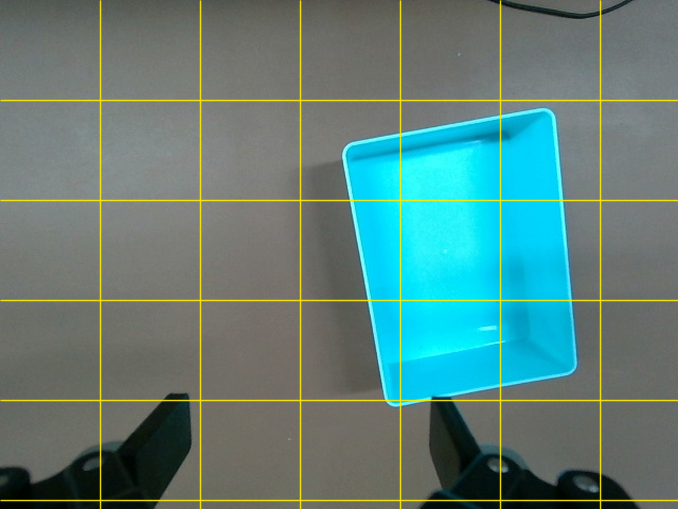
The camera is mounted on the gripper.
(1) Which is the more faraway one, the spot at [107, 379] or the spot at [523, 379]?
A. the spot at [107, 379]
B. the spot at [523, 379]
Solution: A
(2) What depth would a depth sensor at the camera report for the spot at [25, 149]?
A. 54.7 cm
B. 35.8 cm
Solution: A
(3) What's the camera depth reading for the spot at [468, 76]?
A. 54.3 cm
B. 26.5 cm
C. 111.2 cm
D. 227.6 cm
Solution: A
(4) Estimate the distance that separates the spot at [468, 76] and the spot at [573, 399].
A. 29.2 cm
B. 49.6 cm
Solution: B
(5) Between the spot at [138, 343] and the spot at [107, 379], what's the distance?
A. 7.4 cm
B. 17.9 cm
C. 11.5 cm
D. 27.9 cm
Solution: A
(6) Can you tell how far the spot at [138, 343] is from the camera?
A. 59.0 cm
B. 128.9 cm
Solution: A
